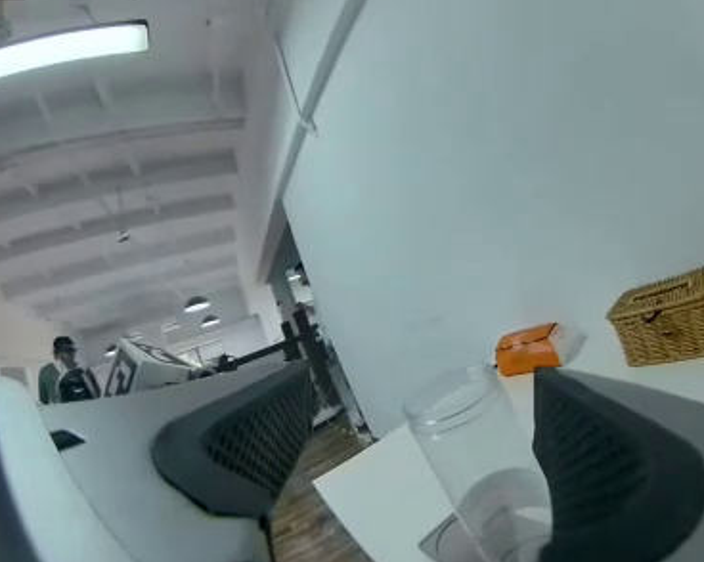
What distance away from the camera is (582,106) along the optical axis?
0.362m

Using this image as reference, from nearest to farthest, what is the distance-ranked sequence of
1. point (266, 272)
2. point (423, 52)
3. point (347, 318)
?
1. point (423, 52)
2. point (347, 318)
3. point (266, 272)

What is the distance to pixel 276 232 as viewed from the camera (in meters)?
3.102

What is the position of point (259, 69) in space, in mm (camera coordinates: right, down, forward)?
(-839, -1639, 1964)

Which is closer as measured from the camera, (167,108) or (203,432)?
(203,432)

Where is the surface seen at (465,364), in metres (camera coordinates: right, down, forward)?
(0.377, 0.299, 0.950)

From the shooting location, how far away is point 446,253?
0.856 metres

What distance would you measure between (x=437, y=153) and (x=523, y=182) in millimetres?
293

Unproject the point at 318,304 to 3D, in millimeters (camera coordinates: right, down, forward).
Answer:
(-257, 185, 2299)

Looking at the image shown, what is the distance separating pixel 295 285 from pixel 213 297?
2.176 m

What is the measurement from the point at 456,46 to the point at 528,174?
1.311 feet

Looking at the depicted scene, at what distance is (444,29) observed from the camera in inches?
21.96

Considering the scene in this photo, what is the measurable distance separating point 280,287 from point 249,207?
1802 mm

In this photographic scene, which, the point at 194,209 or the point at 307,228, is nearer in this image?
the point at 307,228

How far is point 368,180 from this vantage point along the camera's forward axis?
1123 mm

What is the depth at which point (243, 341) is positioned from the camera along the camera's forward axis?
6041mm

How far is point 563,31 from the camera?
322 mm

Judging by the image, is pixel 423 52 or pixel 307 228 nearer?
pixel 423 52

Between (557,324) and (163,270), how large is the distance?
6.223m

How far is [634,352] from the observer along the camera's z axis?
334mm

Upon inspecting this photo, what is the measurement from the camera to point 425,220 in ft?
2.929

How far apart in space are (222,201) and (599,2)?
522.7 cm

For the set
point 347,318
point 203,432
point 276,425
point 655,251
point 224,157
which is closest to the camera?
point 203,432
